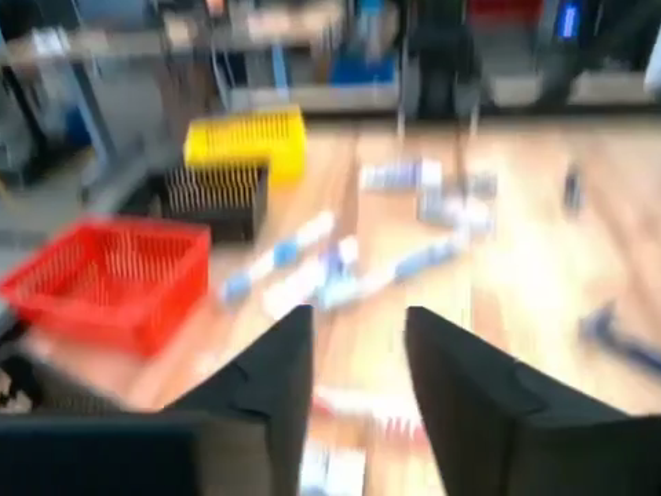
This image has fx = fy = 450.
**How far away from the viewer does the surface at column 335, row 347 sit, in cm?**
It's about 34.5 cm away.

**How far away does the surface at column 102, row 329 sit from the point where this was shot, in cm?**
It's 33.8 cm away.

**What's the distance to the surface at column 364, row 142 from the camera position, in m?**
The camera is 0.658 m from the surface at column 364, row 142.

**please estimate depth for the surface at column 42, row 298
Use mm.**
383 mm or so.

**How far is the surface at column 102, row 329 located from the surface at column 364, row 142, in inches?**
Estimated: 17.6 in.

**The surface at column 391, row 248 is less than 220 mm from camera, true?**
nope

